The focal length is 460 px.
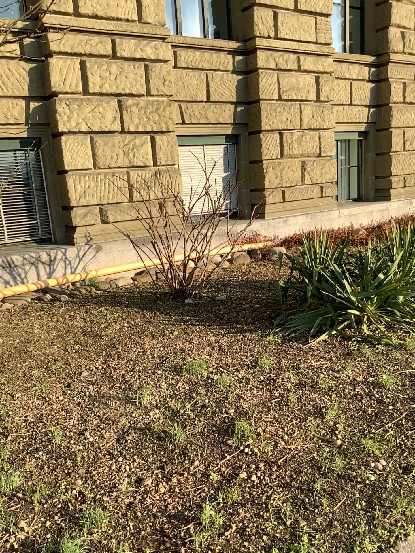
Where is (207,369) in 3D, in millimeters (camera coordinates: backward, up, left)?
(-3404, -735, -7)

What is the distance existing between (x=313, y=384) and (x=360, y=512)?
3.80 ft

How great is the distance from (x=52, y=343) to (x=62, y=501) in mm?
1985

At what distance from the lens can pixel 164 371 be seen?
3398 millimetres

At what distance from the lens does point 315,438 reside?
8.27 ft

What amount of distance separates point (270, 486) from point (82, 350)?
2.16m

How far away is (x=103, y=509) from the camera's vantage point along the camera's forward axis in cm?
205

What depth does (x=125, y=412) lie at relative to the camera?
2.86 m

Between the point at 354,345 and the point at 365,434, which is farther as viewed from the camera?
the point at 354,345

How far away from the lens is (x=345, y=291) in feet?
13.7

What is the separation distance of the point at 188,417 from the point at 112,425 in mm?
452

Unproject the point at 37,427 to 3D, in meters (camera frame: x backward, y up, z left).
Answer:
(-2.70, -0.93, 1.00)

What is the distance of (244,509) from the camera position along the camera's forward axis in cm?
202

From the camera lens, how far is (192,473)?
2287 mm

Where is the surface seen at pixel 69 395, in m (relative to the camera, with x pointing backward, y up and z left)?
(-3.08, -0.84, 0.92)

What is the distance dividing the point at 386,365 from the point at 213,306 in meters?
1.97

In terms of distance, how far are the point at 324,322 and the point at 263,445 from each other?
183 centimetres

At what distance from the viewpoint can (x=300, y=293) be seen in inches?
177

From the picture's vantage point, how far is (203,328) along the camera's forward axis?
4.23 meters
